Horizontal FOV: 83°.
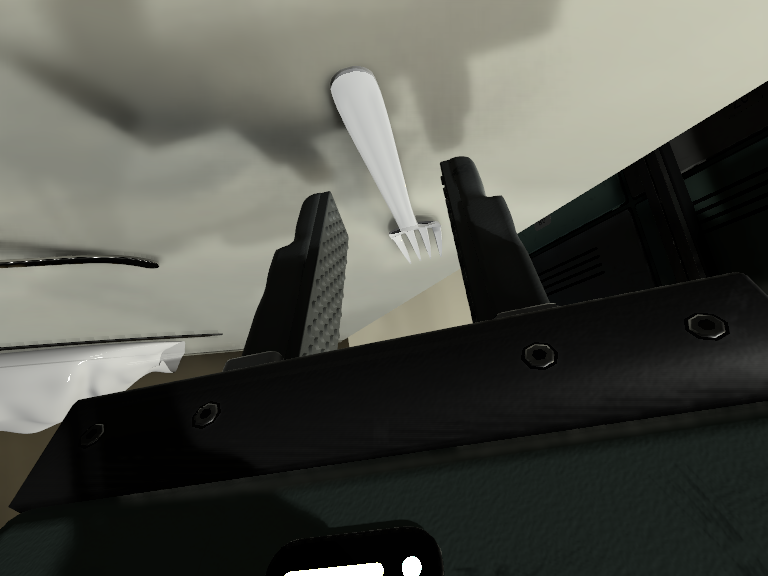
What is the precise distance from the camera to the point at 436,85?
125mm

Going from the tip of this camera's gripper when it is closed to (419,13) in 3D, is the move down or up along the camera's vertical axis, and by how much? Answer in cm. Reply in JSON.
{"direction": "up", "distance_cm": 3.4}

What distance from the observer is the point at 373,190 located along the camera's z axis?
0.588 feet

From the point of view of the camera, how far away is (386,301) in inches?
14.67

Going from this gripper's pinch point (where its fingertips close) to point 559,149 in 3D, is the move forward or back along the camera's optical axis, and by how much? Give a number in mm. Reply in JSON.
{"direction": "forward", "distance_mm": 21}

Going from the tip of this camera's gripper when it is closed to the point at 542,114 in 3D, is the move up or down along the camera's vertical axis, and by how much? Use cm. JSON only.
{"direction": "up", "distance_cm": 2.9}

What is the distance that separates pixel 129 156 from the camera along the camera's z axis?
0.134 metres

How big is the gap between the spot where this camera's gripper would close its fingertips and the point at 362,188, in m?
0.031

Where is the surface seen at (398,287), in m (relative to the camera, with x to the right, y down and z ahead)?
(0.011, 0.000, 0.334)

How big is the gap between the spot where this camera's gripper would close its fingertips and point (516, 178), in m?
0.070

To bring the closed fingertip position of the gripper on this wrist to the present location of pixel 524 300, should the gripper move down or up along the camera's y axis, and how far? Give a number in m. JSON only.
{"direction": "down", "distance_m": 0.032}

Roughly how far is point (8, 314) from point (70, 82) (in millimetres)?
217

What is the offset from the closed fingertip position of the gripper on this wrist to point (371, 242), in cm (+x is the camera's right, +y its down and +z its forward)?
(-0.9, 0.5, 8.5)

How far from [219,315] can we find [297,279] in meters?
0.243

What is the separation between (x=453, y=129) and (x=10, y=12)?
4.52 inches

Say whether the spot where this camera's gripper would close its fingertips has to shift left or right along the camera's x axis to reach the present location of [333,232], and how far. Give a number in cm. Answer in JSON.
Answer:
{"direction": "left", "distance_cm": 1.8}

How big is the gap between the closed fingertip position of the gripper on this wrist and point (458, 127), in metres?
0.033

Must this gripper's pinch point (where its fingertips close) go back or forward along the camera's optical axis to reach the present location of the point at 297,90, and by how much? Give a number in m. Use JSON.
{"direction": "back", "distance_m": 0.031}

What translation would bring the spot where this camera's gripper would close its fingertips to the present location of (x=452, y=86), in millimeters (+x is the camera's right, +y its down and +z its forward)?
(17, -29, -23)

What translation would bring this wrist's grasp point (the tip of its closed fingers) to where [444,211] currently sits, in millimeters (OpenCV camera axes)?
(27, -7, 61)
